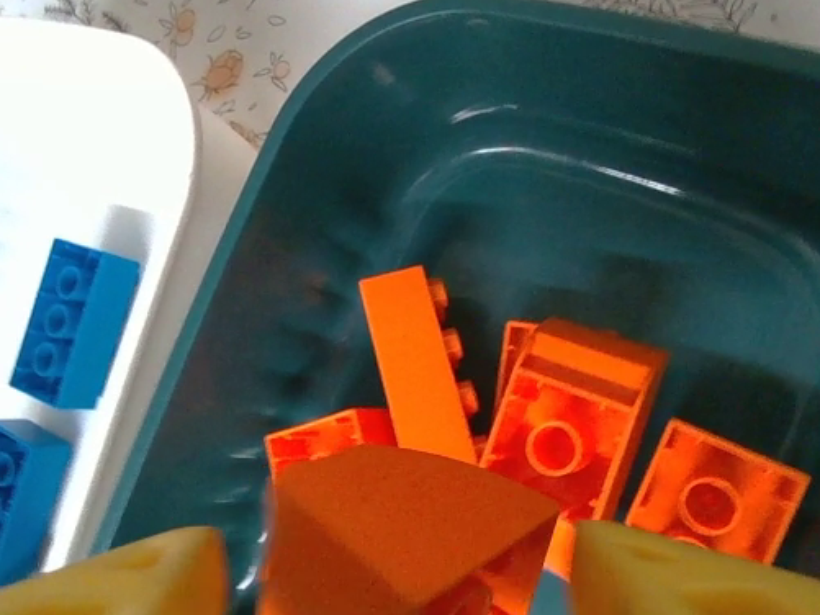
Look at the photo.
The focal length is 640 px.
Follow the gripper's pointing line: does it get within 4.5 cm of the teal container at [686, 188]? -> no
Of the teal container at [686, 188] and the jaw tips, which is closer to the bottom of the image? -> the jaw tips
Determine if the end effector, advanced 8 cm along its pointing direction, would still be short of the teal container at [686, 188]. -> yes
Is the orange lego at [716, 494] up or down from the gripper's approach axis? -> down
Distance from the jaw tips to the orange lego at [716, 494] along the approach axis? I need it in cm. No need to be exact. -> about 5 cm
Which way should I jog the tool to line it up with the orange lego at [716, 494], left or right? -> right
